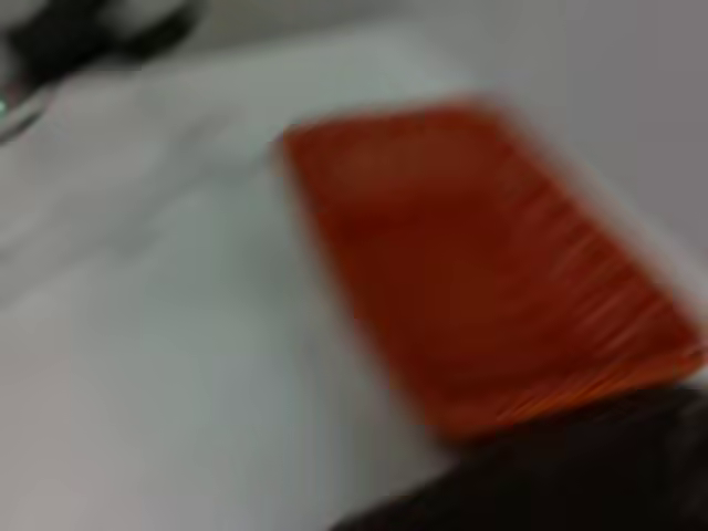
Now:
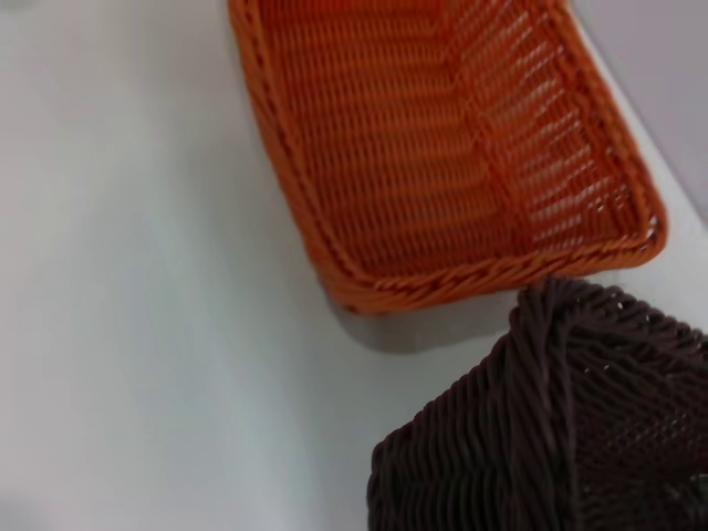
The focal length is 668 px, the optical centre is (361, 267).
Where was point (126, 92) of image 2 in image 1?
[224, 319]
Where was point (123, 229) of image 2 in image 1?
[228, 426]
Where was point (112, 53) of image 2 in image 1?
[212, 293]
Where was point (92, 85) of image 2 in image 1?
[199, 319]
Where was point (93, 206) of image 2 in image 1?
[204, 411]
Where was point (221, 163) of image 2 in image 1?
[302, 361]
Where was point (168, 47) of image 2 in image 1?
[254, 281]
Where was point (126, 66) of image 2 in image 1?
[223, 301]
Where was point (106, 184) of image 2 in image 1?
[213, 392]
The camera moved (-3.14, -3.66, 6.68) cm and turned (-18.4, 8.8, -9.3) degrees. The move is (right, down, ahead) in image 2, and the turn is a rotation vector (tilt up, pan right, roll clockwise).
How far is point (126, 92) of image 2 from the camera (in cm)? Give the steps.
Same point in image 1: (224, 319)
Lens distortion: small
Without the rotation = (224, 319) rotated by (18.4, -8.8, 9.3) degrees = (117, 65)
Shift in y = 65 − 92 = -27 px
Pixels from centre = 65 − 267 = -202 px
Depth = (focal length × move down − pixels from centre × move ahead) ÷ shift = (668 × (-3.66) − (-202) × 6.68) ÷ (-27) = (-2444.88 − (-1349.36)) ÷ (-27) = -1095.52 ÷ (-27) = 40.6 cm
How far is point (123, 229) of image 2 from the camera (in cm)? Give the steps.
Same point in image 1: (228, 426)
Lens distortion: small
Without the rotation = (228, 426) rotated by (18.4, -8.8, 9.3) degrees = (113, 178)
Shift in y = 178 − 229 = -51 px
Pixels from centre = 178 − 267 = -89 px
Depth = (focal length × move down − pixels from centre × move ahead) ÷ shift = (668 × (-3.66) − (-89) × 6.68) ÷ (-51) = (-2444.88 − (-594.52)) ÷ (-51) = -1850.36 ÷ (-51) = 36.3 cm
